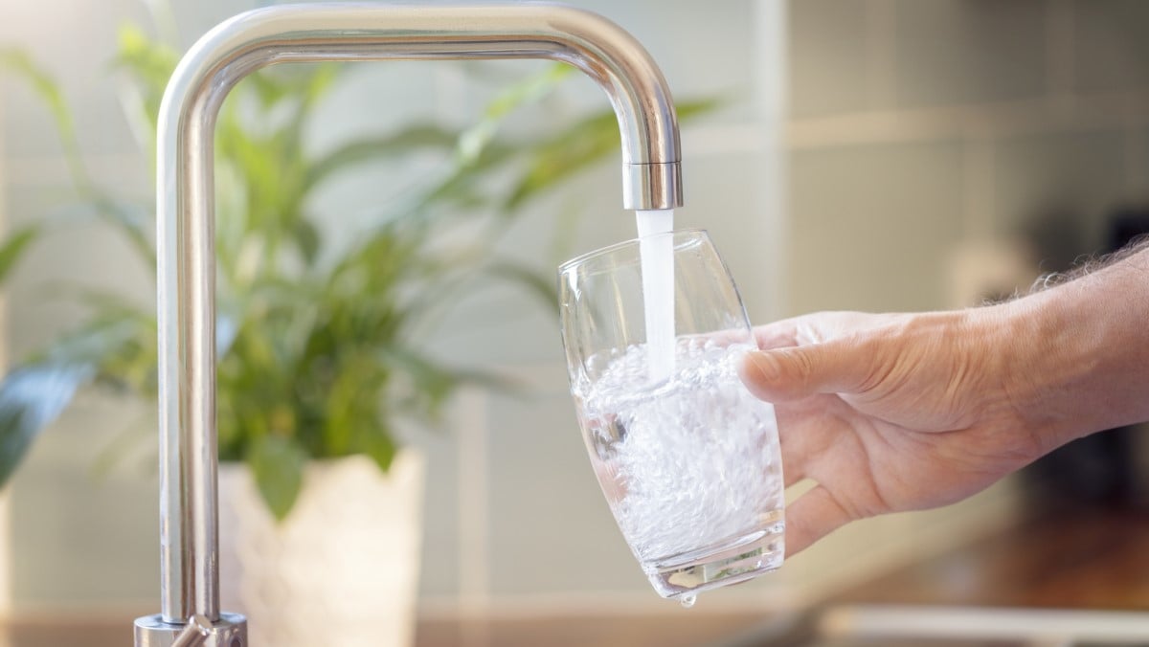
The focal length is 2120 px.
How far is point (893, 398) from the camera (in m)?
0.75
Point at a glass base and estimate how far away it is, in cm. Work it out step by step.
Position in the image: (719, 563)
Edge pixels: (650, 584), (783, 544)
Apparent size = sqrt((783 - 650)^2 + (584 - 544)^2) = 139 px
True size: about 4.5 cm
Distance = focal length * true size / apparent size = 2120 * 4.5 / 139 = 68.6 cm
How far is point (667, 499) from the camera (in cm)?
66.4
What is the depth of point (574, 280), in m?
0.68
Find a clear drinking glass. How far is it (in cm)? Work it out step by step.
Position in the image: (672, 412)
Edge pixels: (627, 244), (720, 585)
Apparent size = sqrt((720 - 627)^2 + (585 - 244)^2) = 353 px
True size: about 11.2 cm
Distance = focal length * true size / apparent size = 2120 * 11.2 / 353 = 67.3 cm
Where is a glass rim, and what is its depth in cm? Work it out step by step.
Position in the image: (626, 245)
Edge pixels: (558, 265), (705, 229)
Apparent size = sqrt((705 - 558)^2 + (265 - 229)^2) = 151 px
True size: about 4.8 cm
Distance = focal length * true size / apparent size = 2120 * 4.8 / 151 = 67.4 cm
